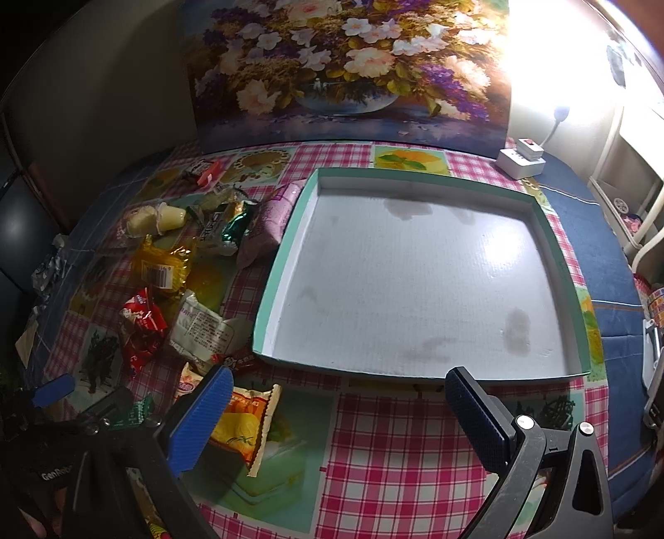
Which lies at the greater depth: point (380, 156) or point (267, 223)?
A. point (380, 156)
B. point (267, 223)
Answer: A.
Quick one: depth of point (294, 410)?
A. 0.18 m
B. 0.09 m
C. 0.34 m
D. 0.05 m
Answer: A.
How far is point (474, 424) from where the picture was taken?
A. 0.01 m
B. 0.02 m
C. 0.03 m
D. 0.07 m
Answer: D.
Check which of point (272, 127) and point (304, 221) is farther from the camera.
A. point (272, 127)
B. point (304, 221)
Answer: A.
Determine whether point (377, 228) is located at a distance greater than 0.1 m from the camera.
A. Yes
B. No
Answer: A.
